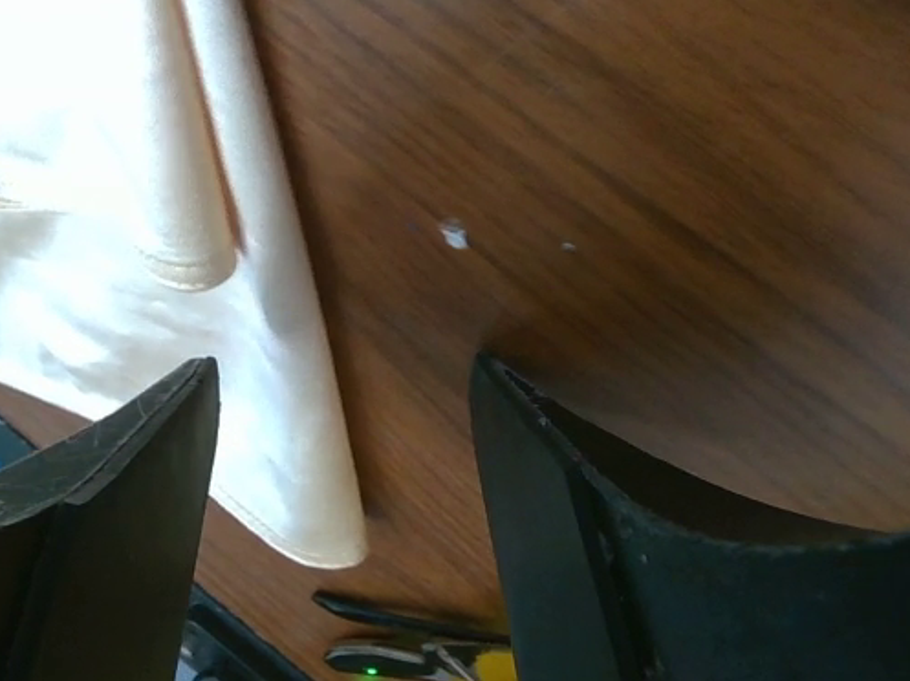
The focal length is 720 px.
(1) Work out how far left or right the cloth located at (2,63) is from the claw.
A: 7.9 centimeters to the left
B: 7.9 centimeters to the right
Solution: A
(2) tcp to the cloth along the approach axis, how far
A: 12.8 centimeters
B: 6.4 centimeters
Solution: B
